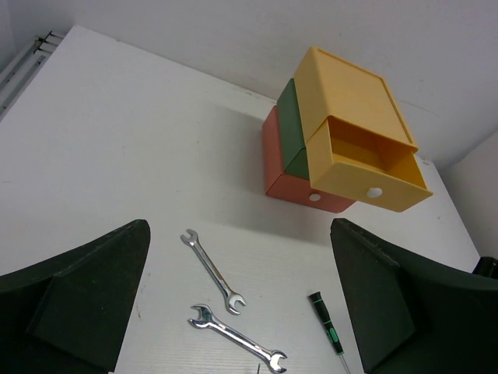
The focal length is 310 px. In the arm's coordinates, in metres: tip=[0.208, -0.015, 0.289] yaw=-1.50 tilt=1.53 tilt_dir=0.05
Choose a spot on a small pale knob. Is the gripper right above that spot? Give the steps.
Small pale knob: pixel (374, 192)
Where the gripper would land: (146, 340)
Gap right in the image ≈ 0.266 m
Gap up in the image ≈ 0.191 m
Image right, in the arm's axes = (cos(yaw), sin(yaw)) = (cos(-1.50), sin(-1.50)) = (0.071, -0.997)
Image up, in the arm's axes = (-sin(yaw), cos(yaw)) = (0.997, 0.071)
Move = gap right * image right + gap up * image up = 0.266 * (0.071, -0.997) + 0.191 * (0.997, 0.071) = (0.209, -0.252) m
Goal = tip + move = (0.208, -0.015) + (0.209, -0.252) = (0.417, -0.267) m
Length of the move = sqrt(0.209^2 + (-0.252)^2) = 0.327 m
Lined up (within 0.02 m)? 0.327 >= 0.02, so no
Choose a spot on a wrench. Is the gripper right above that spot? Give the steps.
Wrench: pixel (208, 321)
Where the gripper would land: (146, 340)
Gap right in the image ≈ 0.076 m
Gap up in the image ≈ 0.030 m
Image right, in the arm's axes = (cos(yaw), sin(yaw)) = (cos(-1.50), sin(-1.50)) = (0.071, -0.997)
Image up, in the arm's axes = (-sin(yaw), cos(yaw)) = (0.997, 0.071)
Move = gap right * image right + gap up * image up = 0.076 * (0.071, -0.997) + 0.030 * (0.997, 0.071) = (0.035, -0.074) m
Goal = tip + move = (0.208, -0.015) + (0.035, -0.074) = (0.243, -0.089) m
Length of the move = sqrt(0.035^2 + (-0.074)^2) = 0.082 m
Lined up (within 0.02 m)? 0.082 >= 0.02, so no
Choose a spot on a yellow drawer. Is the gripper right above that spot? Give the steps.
Yellow drawer: pixel (355, 171)
Where the gripper would land: (146, 340)
Gap right in the image ≈ 0.208 m
Gap up in the image ≈ 0.192 m
Image right, in the arm's axes = (cos(yaw), sin(yaw)) = (cos(-1.50), sin(-1.50)) = (0.071, -0.997)
Image up, in the arm's axes = (-sin(yaw), cos(yaw)) = (0.997, 0.071)
Move = gap right * image right + gap up * image up = 0.208 * (0.071, -0.997) + 0.192 * (0.997, 0.071) = (0.206, -0.194) m
Goal = tip + move = (0.208, -0.015) + (0.206, -0.194) = (0.414, -0.209) m
Length of the move = sqrt(0.206^2 + (-0.194)^2) = 0.283 m
Lined up (within 0.02 m)? 0.283 >= 0.02, so no
